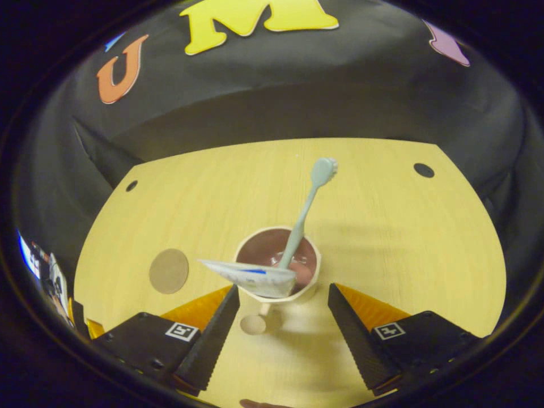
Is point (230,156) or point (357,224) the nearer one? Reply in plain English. It's point (357,224).
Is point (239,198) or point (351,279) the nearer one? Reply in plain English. It's point (351,279).
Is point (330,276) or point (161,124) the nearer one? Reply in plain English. It's point (330,276).
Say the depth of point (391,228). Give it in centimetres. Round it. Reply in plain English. It's roughly 24 centimetres from the lens.
